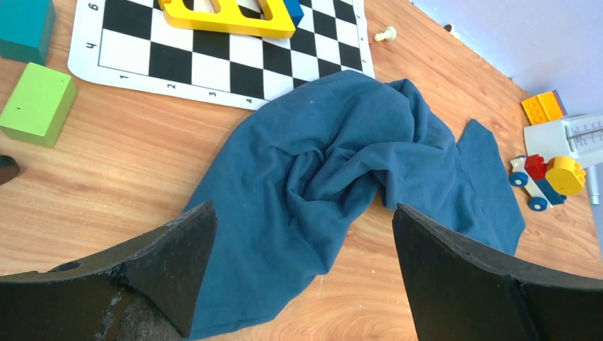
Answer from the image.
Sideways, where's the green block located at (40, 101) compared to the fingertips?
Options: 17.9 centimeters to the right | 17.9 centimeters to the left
17.9 centimeters to the left

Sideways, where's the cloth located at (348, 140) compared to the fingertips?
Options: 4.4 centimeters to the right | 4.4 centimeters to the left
4.4 centimeters to the right

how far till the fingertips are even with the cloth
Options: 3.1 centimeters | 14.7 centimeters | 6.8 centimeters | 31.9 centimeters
14.7 centimeters

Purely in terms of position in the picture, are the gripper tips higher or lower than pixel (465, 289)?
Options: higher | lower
higher

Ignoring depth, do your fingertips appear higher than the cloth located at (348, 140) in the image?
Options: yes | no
no

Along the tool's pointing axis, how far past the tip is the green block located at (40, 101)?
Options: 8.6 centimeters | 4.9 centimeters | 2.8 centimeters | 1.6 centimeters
8.6 centimeters

